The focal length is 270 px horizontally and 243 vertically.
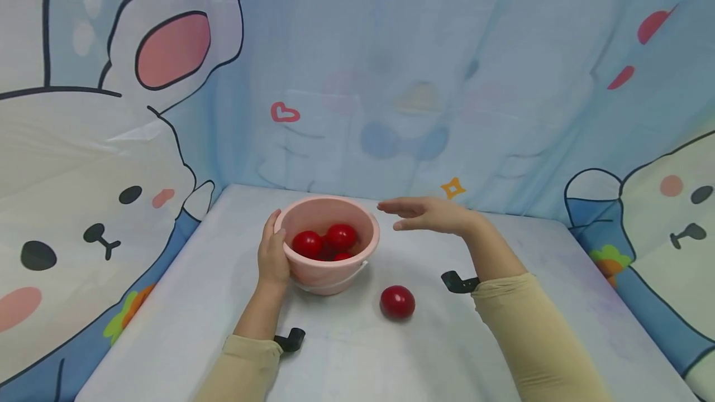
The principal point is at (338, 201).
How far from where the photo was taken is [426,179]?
76.4 cm

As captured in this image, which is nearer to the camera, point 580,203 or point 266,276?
point 266,276

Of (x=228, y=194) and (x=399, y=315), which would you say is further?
(x=228, y=194)

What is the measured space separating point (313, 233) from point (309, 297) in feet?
0.478

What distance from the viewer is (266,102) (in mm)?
620

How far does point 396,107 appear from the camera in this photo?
596 mm

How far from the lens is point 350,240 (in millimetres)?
574

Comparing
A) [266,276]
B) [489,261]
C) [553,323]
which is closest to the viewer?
[553,323]

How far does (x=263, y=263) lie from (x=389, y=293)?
0.254 m

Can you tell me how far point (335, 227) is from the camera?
0.586 metres

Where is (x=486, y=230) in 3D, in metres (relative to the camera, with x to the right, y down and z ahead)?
(0.218, 0.047, 0.404)

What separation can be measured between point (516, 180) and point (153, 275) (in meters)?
0.874

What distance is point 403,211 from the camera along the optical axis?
20.73 inches

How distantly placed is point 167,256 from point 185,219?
0.097 meters

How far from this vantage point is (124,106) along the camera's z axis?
395 millimetres

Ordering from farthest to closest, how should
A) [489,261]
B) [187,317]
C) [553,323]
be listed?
[187,317] → [489,261] → [553,323]

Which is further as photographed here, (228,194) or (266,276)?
(228,194)

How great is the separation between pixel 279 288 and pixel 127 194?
30.3 centimetres

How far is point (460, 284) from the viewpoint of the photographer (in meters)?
0.441

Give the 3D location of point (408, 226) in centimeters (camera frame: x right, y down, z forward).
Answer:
(11.7, 4.7, 46.0)

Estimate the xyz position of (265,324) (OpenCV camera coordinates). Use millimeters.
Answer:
(-116, 218, 435)

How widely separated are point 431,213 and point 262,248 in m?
0.291

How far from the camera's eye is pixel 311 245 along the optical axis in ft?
1.937
